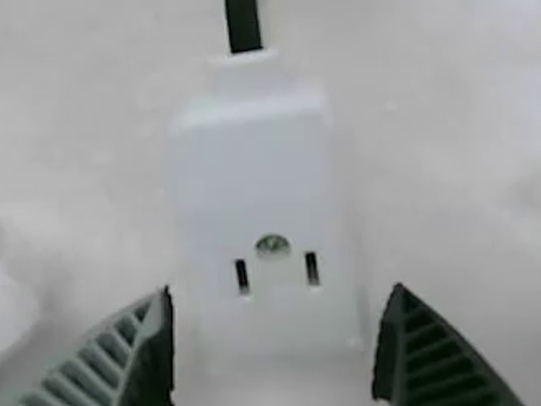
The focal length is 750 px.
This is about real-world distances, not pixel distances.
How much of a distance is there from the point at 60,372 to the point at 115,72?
0.059 metres

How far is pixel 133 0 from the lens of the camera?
13.3cm

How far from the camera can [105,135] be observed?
5.65 inches

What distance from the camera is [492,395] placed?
0.102 metres

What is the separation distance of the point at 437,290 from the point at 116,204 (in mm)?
68

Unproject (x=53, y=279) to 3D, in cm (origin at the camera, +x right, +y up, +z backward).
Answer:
(-4.6, -1.6, -15.7)

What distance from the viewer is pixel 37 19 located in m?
0.135

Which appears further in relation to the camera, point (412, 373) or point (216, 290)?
point (216, 290)

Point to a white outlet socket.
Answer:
(254, 216)

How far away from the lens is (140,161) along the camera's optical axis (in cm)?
14.6

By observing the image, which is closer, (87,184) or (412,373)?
(412,373)

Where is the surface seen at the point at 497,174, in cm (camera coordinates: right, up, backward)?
(4.3, 0.5, -14.7)

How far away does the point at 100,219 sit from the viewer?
0.495ft

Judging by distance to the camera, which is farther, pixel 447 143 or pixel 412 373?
pixel 447 143

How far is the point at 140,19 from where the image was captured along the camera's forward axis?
13.4cm

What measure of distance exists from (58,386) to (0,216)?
60 millimetres

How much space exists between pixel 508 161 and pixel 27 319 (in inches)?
3.79

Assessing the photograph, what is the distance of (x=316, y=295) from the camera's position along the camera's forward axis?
155 millimetres
